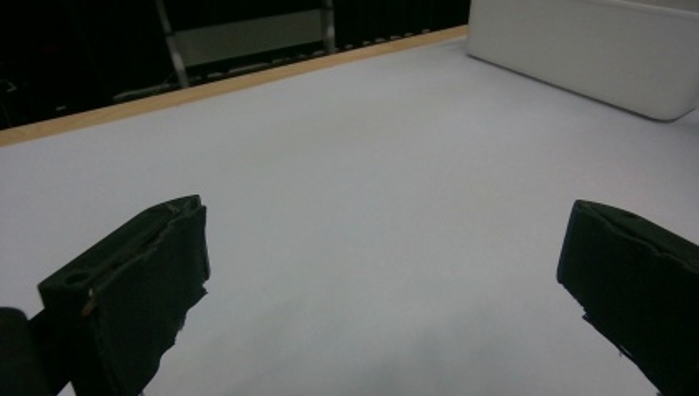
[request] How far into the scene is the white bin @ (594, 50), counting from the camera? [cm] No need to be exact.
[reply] 36 cm
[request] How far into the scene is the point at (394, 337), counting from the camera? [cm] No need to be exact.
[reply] 18 cm
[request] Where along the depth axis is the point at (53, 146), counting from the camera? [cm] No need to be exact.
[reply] 32 cm
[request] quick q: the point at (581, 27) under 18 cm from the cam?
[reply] No
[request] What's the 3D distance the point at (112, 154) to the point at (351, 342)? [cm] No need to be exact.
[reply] 27 cm
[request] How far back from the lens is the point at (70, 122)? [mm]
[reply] 387 mm
